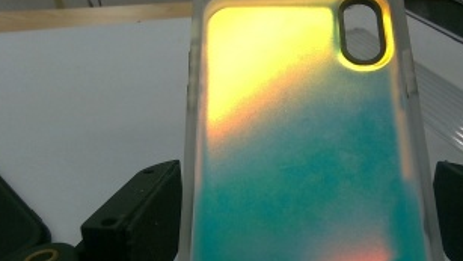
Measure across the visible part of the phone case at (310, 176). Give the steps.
Actual size ≈ 6.5 cm
Edge pixels: (186, 176), (427, 176)
Apparent size = 427 - 186 = 241 px
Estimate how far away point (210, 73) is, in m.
0.095
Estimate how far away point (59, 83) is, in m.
0.250
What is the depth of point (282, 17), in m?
0.101
